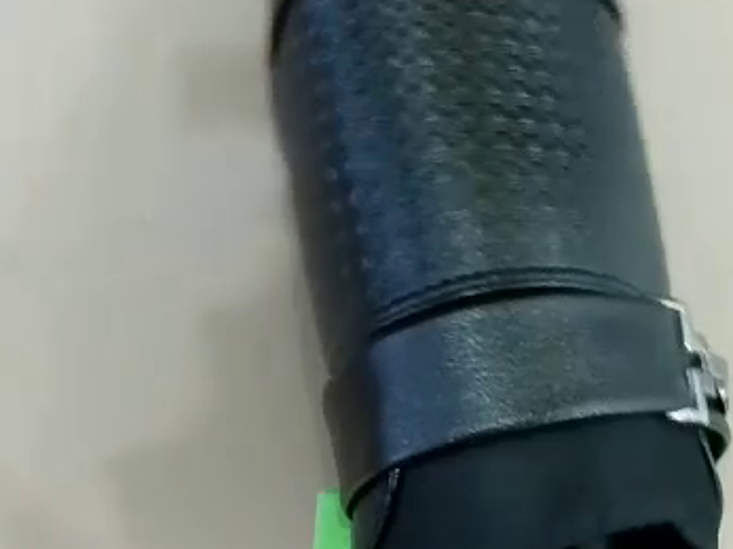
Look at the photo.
### Estimate how far from the lens pixel column 305, row 172 is. Reply in plain English.
Estimated at 13.6 cm.

### How distant is pixel column 581, row 241 from pixel column 571, row 482? Reply in plain English.
roughly 3.8 cm

### At what distance from the camera does pixel column 20, row 545 appear? Reply in plain English.
Looks like 20.0 cm.

### What distance separates pixel column 484, row 134 from the camera? Reply in plain English.
Roughly 12.2 cm.

### Which object has the greater depth, pixel column 581, row 241 or pixel column 1, row 159? Reply in plain English.
Pixel column 1, row 159 is more distant.

